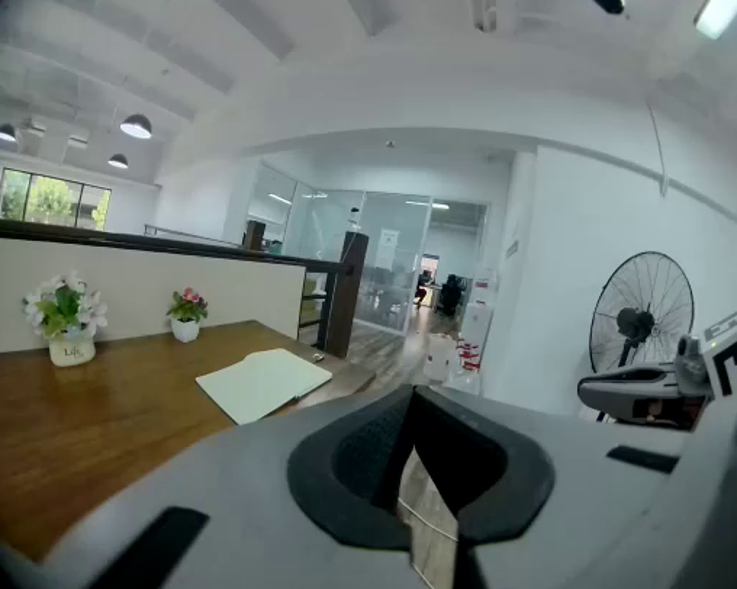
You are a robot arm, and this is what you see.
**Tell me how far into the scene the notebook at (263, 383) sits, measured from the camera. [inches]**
About 19.8 in.

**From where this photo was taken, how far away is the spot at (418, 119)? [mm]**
1327 mm.

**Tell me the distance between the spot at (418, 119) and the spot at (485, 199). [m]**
2.015 m or so.

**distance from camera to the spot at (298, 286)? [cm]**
113.9 cm, roughly.

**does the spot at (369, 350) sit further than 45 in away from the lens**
yes

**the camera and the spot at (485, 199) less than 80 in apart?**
no

